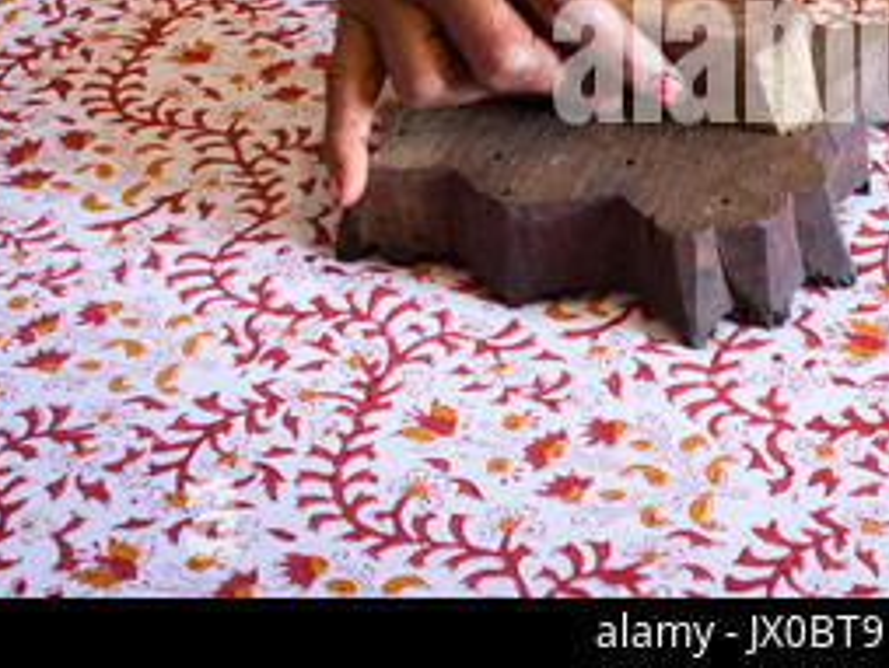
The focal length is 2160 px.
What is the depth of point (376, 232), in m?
0.833
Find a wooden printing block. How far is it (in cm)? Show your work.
Pixel: (624, 201)
Endpoints: (344, 215), (862, 187)
Span in the image = √((862 − 344)² + (215 − 187)²) = 519 px
Actual span ≈ 19.5 cm
Distance from the camera = focal length × actual span / span in the image = 2160 × 19.5 / 519 = 81.2 cm
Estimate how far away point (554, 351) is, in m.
0.804
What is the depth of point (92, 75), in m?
0.933
